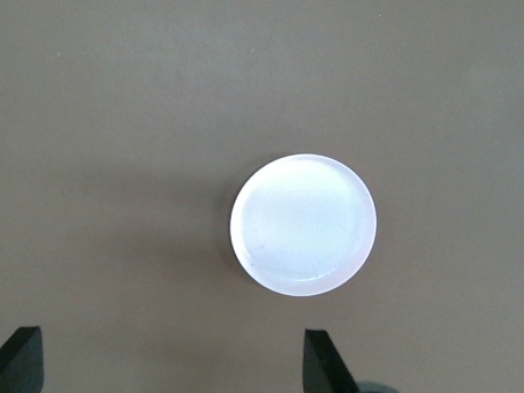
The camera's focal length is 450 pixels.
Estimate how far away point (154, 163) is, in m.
0.575
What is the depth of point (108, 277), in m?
0.597
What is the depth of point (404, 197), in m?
0.577
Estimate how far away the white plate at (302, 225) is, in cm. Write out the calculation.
Actual span ≈ 18.4 cm
Edges: (230, 225), (376, 225)
Apparent span = 376 − 230 = 146 px
Depth = focal length × actual span / apparent span = 450 × 18.4 / 146 = 56.7 cm
